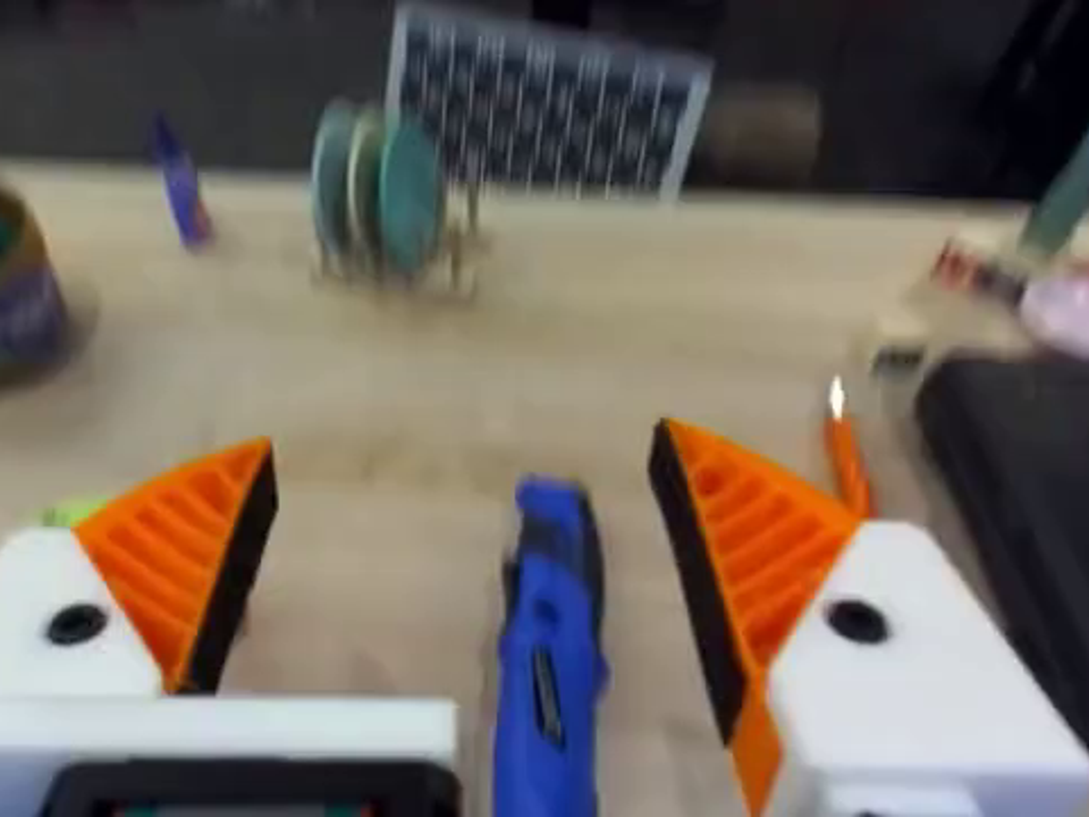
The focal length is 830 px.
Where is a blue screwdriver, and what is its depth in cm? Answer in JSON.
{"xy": [552, 613], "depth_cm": 42.6}
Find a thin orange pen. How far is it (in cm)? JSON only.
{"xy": [842, 443], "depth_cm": 52.8}
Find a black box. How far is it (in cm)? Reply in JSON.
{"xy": [1058, 523], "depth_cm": 43.4}
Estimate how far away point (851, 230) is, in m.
0.682
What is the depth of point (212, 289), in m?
0.642
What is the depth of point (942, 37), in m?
2.584
